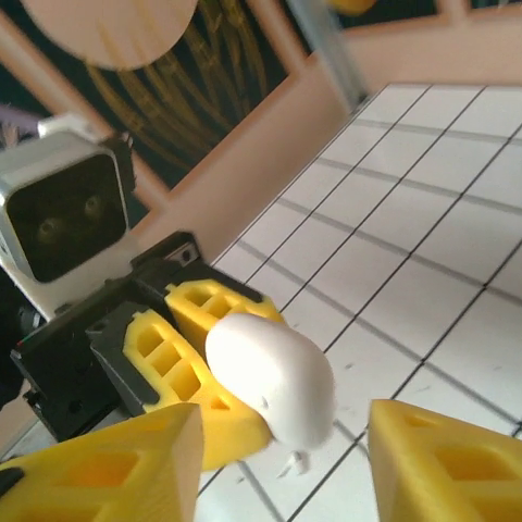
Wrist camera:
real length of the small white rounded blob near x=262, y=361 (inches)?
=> around 1.8 inches
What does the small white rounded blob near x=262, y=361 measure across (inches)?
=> around 1.1 inches
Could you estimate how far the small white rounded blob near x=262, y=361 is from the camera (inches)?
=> around 4.8 inches
